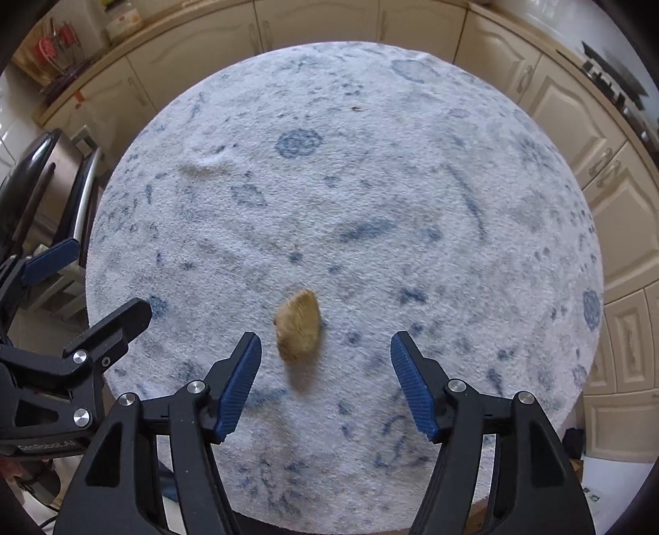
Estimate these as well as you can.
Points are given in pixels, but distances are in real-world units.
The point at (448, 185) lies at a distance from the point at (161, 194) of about 9.0in.
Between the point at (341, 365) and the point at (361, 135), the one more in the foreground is the point at (341, 365).
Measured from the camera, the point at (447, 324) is 5.2in away.
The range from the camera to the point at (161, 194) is 6.9in.
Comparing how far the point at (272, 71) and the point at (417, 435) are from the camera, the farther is the point at (272, 71).
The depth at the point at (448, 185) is 6.5in.
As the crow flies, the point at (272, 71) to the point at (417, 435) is 14.7in.
